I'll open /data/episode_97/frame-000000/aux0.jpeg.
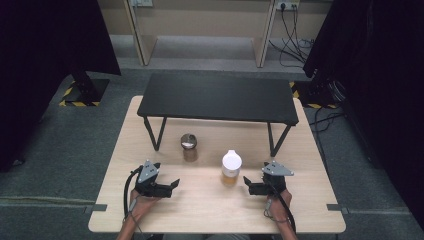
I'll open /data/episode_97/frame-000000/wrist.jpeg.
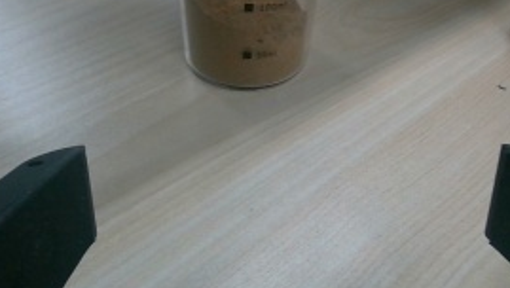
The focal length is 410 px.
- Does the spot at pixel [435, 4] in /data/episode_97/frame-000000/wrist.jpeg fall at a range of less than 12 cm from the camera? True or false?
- False
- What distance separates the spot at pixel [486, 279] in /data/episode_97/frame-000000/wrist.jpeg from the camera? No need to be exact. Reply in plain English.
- Looking through the camera, the spot at pixel [486, 279] in /data/episode_97/frame-000000/wrist.jpeg is about 13 cm away.
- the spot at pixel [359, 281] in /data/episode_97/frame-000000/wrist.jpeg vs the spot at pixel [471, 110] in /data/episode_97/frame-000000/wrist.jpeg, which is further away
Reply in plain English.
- Comparing how far the spot at pixel [359, 281] in /data/episode_97/frame-000000/wrist.jpeg and the spot at pixel [471, 110] in /data/episode_97/frame-000000/wrist.jpeg are from the camera, the farther is the spot at pixel [471, 110] in /data/episode_97/frame-000000/wrist.jpeg.
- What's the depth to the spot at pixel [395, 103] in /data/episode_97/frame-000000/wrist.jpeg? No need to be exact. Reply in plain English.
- Relative to the camera, the spot at pixel [395, 103] in /data/episode_97/frame-000000/wrist.jpeg sits at a depth of 19 cm.
